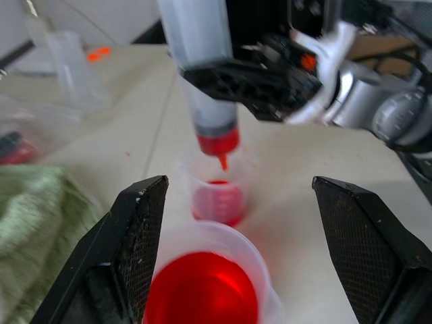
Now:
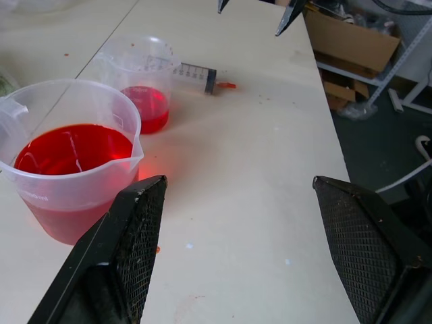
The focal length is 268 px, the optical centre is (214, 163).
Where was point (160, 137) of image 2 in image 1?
[240, 231]
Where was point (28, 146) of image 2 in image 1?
hidden
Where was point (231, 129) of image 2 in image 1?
[306, 205]
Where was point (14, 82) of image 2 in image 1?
[92, 200]
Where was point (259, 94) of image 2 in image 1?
[318, 155]
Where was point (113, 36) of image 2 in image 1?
[162, 123]
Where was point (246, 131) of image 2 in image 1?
hidden
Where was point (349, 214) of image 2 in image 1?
on the gripper
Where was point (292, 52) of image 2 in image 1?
hidden
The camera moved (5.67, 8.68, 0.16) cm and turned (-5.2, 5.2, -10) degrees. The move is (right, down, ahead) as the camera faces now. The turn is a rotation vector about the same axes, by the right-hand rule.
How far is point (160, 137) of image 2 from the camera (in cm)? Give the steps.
In image 1: (240, 231)
Lens distortion: small
With the camera's turn undone = (240, 231) rotated by (5.2, -5.2, 10) degrees = (206, 207)
Shift in y = 207 - 137 = 70 px
Pixels from centre = 207 - 163 = 44 px
Depth = (focal length × move down - pixels from centre × move ahead) / shift = (268 × 8.68 - 44 × 0.16) / 70 = (2326.24 - 7.04) / 70 = 2319.2 / 70 = 33.1 cm
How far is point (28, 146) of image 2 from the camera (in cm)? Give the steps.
In image 1: hidden, so can't triangulate
Estimated depth ≈ 20.8 cm
